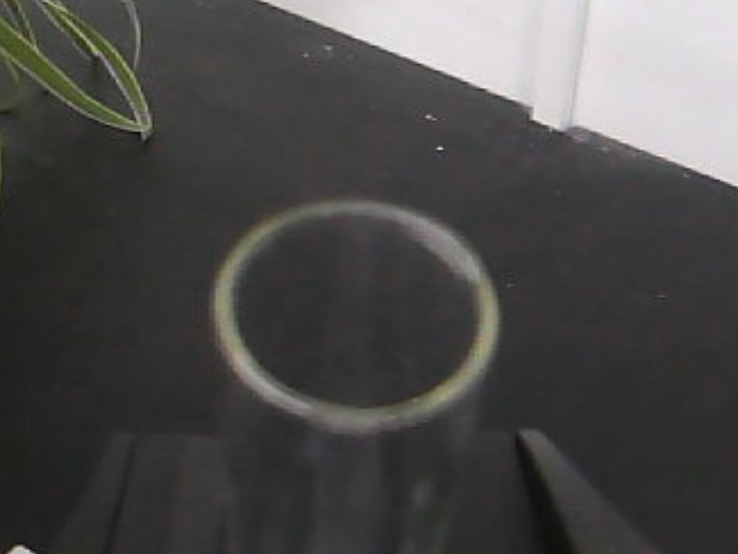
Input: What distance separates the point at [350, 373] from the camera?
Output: 9.7 centimetres
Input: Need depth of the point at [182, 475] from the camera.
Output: 11.6 centimetres
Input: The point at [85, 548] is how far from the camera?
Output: 10.3 centimetres
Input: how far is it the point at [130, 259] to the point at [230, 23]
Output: 31.1 centimetres
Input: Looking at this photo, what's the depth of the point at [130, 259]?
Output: 66.9 centimetres
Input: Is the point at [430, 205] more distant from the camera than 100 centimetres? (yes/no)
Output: no
